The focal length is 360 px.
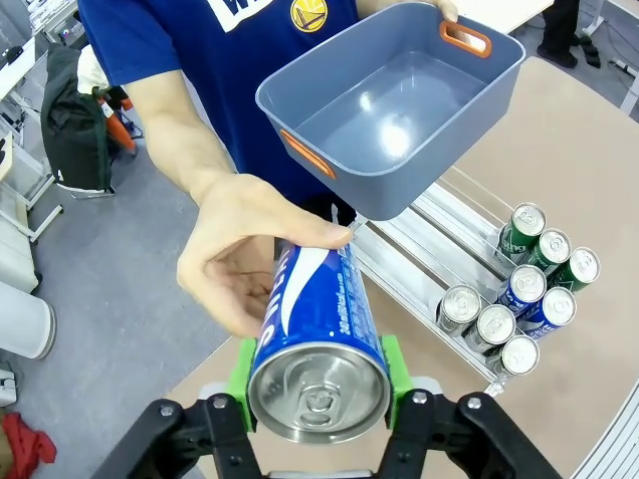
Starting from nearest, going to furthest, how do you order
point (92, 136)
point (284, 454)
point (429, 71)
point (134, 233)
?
1. point (429, 71)
2. point (284, 454)
3. point (92, 136)
4. point (134, 233)

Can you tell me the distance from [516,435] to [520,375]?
1.232 ft

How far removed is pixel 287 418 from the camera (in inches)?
4.47

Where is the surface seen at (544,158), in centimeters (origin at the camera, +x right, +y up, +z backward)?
(45.1, 16.5, -62.0)

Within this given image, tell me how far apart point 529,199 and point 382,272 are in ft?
1.034

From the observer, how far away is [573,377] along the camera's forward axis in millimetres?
456

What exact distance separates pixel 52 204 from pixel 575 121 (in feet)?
9.974

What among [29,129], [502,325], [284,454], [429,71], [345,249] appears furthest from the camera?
[29,129]

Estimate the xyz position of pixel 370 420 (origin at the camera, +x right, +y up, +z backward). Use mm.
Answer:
(17, -62, -113)

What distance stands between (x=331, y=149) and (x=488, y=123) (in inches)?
7.61

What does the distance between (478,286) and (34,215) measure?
303.2 centimetres

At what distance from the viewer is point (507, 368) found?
0.389 meters

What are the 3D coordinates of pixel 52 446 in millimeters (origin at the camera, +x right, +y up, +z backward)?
(-1524, -1175, -1407)

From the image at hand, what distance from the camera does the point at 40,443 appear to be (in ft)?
4.620

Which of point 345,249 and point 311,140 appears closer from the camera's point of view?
point 345,249

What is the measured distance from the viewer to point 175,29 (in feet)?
1.317

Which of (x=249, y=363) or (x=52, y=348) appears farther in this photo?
(x=52, y=348)

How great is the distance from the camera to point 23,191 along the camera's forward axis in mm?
2281

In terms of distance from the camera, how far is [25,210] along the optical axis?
2197mm

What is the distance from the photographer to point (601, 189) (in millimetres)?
565

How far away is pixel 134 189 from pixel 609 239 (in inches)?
90.18

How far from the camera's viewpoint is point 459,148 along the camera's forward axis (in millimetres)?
367

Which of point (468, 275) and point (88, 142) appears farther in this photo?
point (88, 142)
